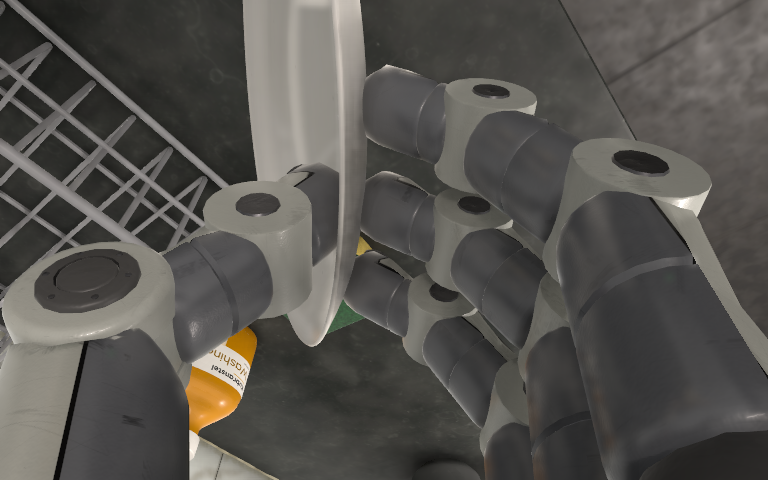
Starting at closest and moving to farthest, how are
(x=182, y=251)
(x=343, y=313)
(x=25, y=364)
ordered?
(x=25, y=364) → (x=182, y=251) → (x=343, y=313)

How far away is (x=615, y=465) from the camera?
5.7cm

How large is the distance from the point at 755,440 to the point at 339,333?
487mm

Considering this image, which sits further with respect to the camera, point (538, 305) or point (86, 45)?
point (86, 45)

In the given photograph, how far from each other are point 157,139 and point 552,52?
0.930 feet

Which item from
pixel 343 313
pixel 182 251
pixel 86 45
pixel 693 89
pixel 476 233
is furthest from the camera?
pixel 693 89

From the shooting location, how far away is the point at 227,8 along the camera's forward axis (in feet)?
1.07

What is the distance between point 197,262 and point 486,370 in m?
0.07

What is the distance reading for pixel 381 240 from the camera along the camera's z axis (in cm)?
15.0

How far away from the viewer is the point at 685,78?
3.842ft

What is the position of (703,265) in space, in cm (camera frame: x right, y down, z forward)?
(4.4, 0.3, 7.2)

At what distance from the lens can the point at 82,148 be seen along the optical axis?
397 millimetres

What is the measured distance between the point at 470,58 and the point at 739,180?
1.30 metres

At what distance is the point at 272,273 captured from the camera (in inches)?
4.91

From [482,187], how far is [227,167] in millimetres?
323

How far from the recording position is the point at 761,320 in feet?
5.43

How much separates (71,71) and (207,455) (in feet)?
1.61

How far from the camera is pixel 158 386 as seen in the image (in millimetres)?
86

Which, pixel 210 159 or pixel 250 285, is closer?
pixel 250 285

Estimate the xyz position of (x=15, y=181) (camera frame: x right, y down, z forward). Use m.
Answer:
(-0.294, -0.047, 0.420)

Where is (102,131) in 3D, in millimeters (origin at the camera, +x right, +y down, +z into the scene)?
(-207, -80, 386)

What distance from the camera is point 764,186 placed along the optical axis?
1341 mm
